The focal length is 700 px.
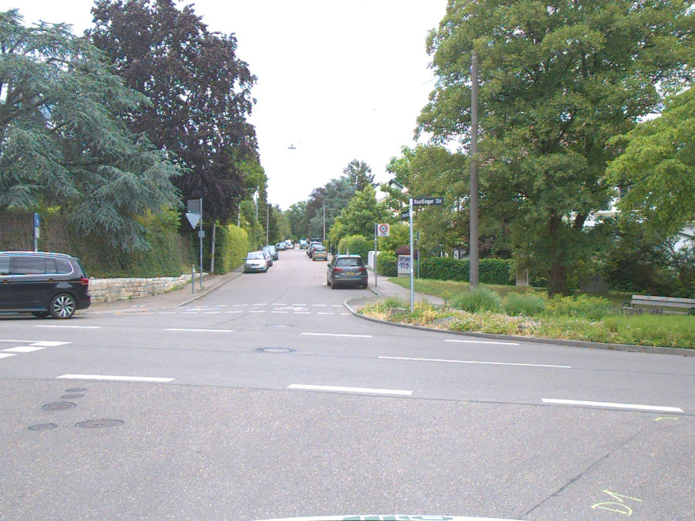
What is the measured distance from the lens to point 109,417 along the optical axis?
6.66m

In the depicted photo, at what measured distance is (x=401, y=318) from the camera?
1766 centimetres

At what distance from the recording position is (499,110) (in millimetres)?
27809

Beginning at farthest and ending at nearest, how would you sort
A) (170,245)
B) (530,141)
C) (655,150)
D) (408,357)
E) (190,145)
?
(190,145), (170,245), (530,141), (655,150), (408,357)

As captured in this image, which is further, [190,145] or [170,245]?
[190,145]

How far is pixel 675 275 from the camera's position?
3357cm

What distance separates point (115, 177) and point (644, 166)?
20324 millimetres

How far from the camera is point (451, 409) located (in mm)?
7200

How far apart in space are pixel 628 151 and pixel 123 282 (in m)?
19.2

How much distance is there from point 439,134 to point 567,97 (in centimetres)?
630

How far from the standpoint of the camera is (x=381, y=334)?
580 inches

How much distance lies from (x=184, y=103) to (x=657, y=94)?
3205cm

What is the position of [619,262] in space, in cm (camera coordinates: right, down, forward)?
(1326, 9, 3393)

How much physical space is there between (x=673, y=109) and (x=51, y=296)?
18.7 meters

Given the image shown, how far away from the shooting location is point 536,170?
25.0 metres

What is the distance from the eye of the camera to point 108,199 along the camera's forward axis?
27.2 meters

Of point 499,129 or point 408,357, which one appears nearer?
point 408,357

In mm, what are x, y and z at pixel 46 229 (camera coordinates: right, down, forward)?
(-11117, -1095, 26148)

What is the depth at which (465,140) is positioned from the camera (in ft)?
99.9

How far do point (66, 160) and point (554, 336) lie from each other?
20.3m

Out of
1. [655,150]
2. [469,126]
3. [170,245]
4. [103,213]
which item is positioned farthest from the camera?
[170,245]

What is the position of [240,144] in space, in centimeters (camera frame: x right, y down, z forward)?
(-661, -685, 4361)
